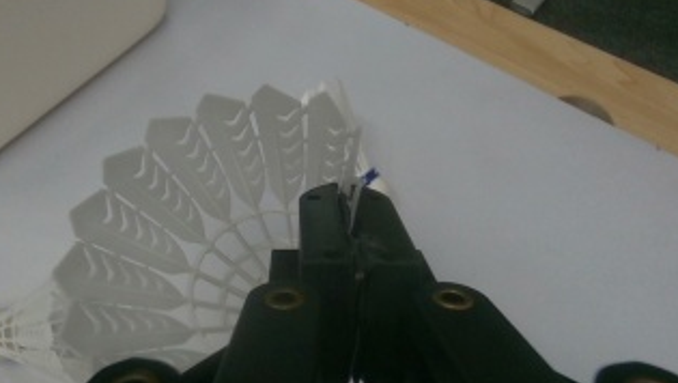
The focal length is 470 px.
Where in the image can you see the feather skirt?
(205,211)

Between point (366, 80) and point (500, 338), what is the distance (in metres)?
0.310

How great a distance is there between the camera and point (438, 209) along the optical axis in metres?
0.307

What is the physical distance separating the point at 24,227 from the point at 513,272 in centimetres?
29.9

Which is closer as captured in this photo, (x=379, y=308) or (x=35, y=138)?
(x=379, y=308)

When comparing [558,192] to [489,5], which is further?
[489,5]

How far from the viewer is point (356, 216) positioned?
10.2 centimetres

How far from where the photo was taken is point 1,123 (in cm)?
27.5

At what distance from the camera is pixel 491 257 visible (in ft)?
0.963

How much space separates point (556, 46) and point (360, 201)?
384 millimetres

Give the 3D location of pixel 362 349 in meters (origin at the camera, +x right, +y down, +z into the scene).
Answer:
(0.004, 0.027, 0.081)

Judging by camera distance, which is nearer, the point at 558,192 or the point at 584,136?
the point at 558,192

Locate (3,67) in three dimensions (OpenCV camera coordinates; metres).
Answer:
(-0.196, -0.073, 0.256)

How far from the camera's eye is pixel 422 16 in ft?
1.417

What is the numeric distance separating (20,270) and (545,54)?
429mm

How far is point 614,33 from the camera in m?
1.392

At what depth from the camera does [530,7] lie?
137.0 centimetres

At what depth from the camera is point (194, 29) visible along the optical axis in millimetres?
369
